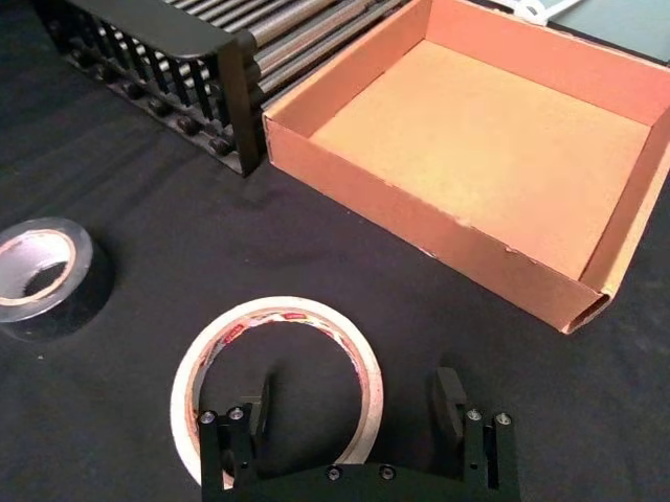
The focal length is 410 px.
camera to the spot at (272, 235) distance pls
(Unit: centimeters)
The spot at (272, 235) sits about 23.7 cm away.
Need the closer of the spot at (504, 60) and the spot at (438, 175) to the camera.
The spot at (438, 175), by the look of it.
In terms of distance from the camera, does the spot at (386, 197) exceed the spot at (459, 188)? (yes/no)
no
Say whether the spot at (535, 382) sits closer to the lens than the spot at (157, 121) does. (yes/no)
yes
